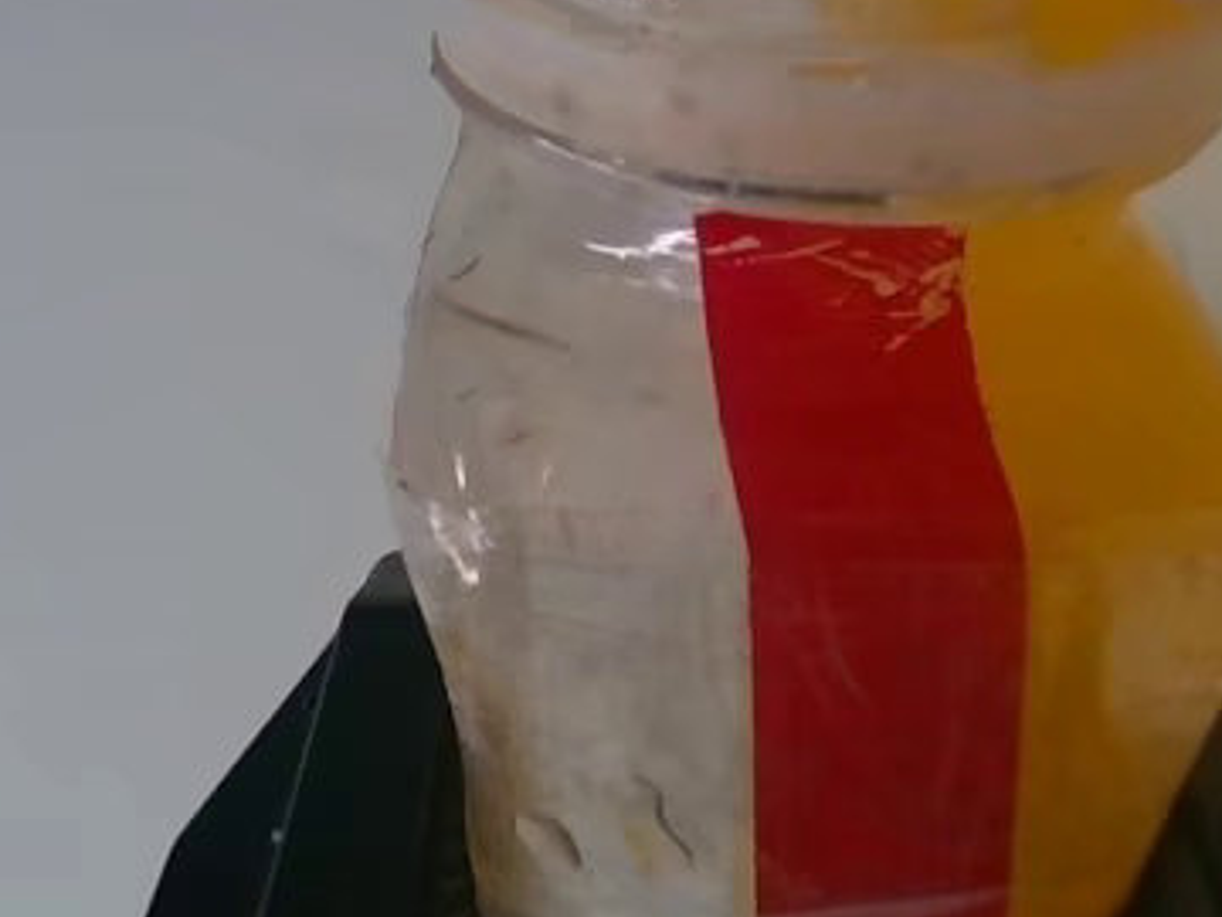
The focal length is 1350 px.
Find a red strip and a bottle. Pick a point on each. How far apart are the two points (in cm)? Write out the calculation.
Red strip: pixel (884, 541), depth ≈ 6.1 cm
Bottle: pixel (748, 592), depth ≈ 6.1 cm
Gap across the image ≈ 0.7 cm
Depth gap = 6.1 - 6.1 = 0.0 cm
Total distance = √(gap across the image² + depth gap²) = √(0.7² + 0.0²) = 0.7 cm
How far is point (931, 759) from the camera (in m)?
0.06
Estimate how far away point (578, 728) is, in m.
0.07
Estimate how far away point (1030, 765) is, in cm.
6.2
